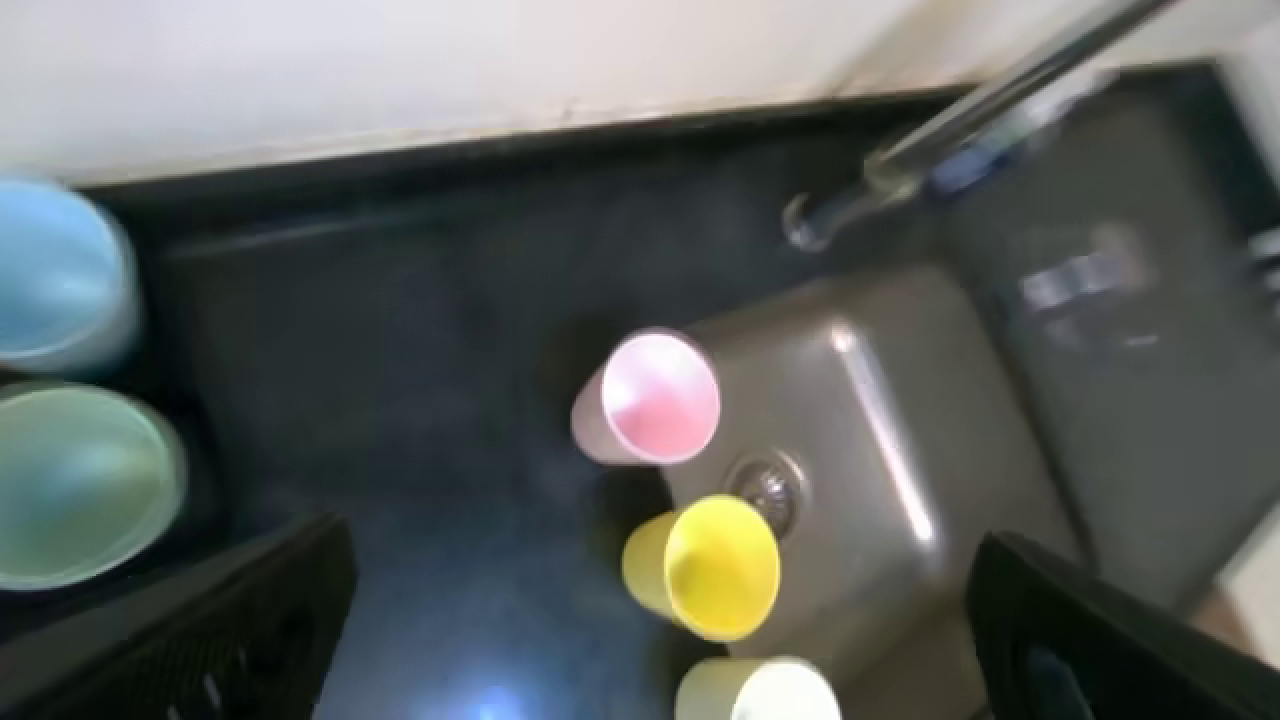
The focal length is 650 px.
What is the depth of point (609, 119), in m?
0.426
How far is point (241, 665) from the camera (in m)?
0.073
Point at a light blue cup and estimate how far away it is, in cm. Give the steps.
Position in the image: (57, 271)
Opposite edges: (70, 191), (70, 367)
Size in pixels = 367 - 191 = 176 px
Real size ~ 7.3 cm
Distance from the camera = focal length * real size / size in pixels = 650 * 7.3 / 176 = 27.0 cm
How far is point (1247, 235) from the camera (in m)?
1.003
